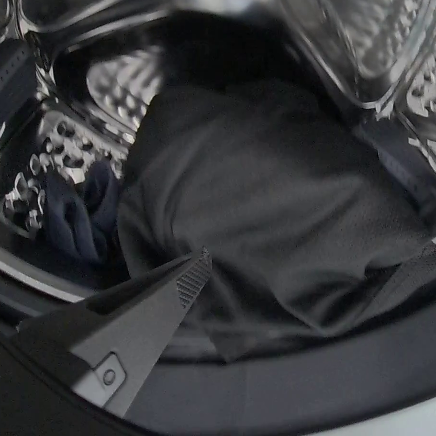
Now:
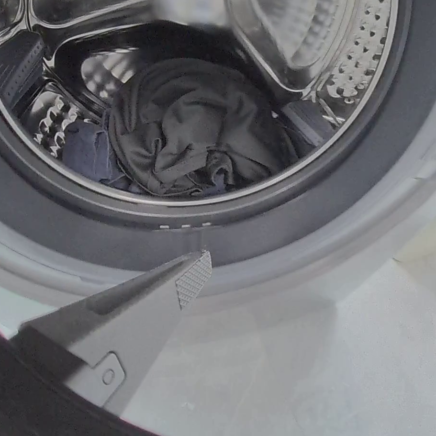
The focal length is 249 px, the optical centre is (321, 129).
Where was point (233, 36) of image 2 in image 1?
[284, 29]
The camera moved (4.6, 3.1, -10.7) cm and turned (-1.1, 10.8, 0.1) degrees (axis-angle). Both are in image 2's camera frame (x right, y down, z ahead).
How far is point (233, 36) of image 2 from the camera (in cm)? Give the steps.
In image 1: (284, 29)
Lens distortion: too large to triangulate
Estimated depth ≈ 33.8 cm
